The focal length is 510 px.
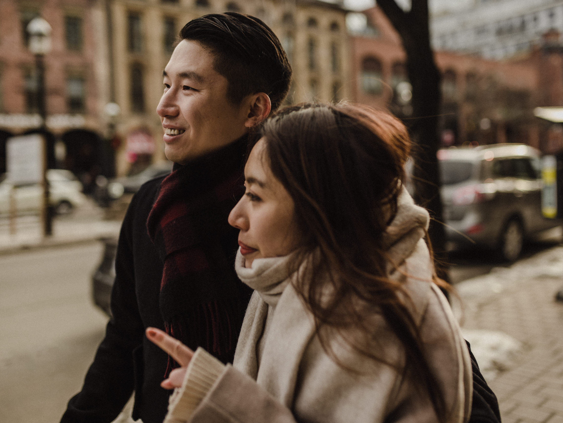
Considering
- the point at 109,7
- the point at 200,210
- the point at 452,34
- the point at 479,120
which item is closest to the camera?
the point at 200,210

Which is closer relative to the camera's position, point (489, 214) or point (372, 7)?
point (489, 214)

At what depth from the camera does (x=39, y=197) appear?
17.9m

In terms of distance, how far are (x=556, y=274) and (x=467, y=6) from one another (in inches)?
3105

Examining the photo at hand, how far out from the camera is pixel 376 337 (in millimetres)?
961

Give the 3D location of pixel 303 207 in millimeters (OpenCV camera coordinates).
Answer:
(44, -8, 1022)

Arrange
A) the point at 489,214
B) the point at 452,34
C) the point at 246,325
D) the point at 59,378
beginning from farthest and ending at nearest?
the point at 452,34, the point at 489,214, the point at 59,378, the point at 246,325

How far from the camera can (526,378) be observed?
12.2 ft

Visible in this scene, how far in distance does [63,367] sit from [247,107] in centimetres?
387

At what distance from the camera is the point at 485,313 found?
5411mm

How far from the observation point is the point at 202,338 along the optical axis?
4.24 feet

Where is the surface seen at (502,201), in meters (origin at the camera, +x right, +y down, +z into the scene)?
(3.47, -0.16, 7.95)

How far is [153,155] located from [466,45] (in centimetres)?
6193

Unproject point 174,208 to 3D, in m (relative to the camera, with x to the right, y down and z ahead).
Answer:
(-0.30, -0.01, 1.44)

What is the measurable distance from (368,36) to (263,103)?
40057 mm

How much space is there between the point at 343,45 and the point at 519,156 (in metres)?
28.1

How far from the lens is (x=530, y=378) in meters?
3.71

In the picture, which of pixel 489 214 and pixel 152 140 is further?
pixel 152 140

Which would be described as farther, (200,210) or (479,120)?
(479,120)

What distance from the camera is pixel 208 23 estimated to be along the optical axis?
1.40 meters

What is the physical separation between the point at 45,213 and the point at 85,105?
16.2 metres

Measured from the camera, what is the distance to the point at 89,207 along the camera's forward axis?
72.5 ft

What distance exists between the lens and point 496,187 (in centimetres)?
796
